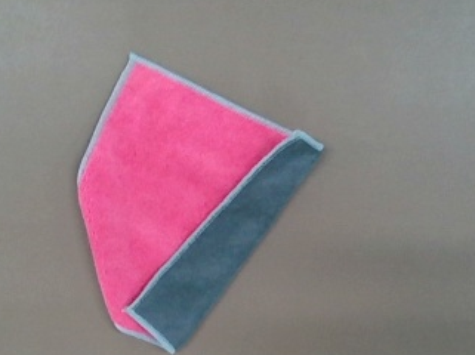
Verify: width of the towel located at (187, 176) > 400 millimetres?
No

